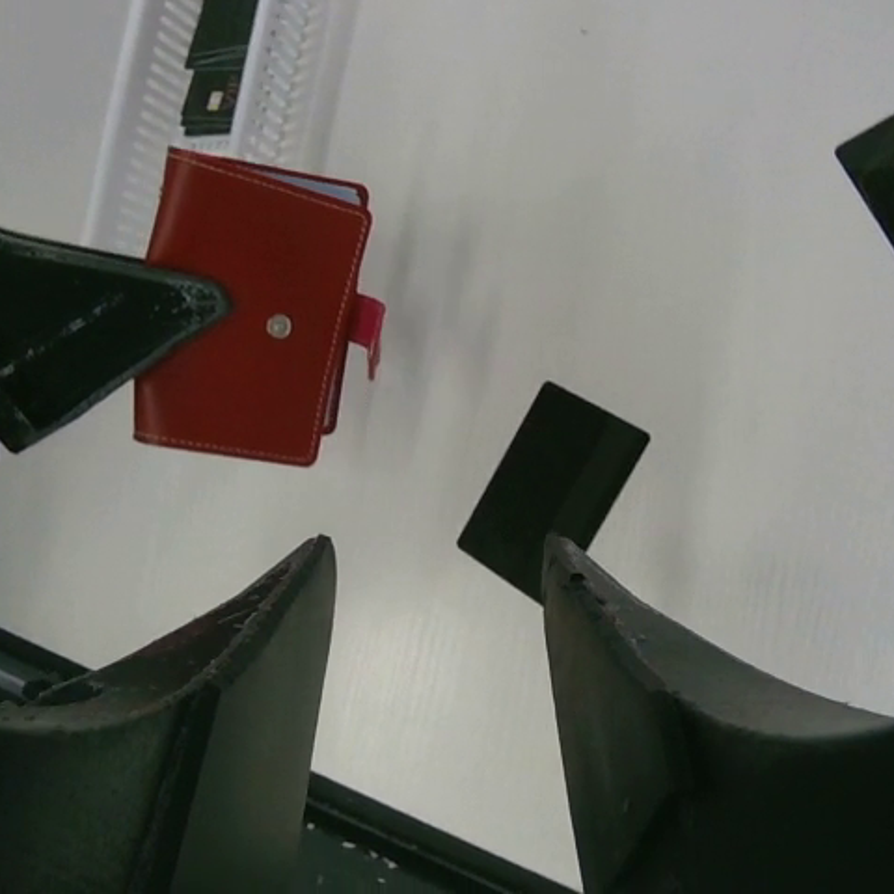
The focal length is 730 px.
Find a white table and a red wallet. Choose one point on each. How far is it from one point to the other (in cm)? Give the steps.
White table: pixel (755, 373), depth ≈ 28.1 cm
Red wallet: pixel (252, 308), depth ≈ 26.7 cm
Offset across the image ≈ 19.2 cm
Depth offset = 28.1 - 26.7 = 1.4 cm
Straight-line distance = √(offset across the image² + depth offset²) = √(19.2² + 1.4²) = 19.3 cm
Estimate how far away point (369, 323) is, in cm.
28.9
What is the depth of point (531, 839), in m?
0.301
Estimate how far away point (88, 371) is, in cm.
24.3
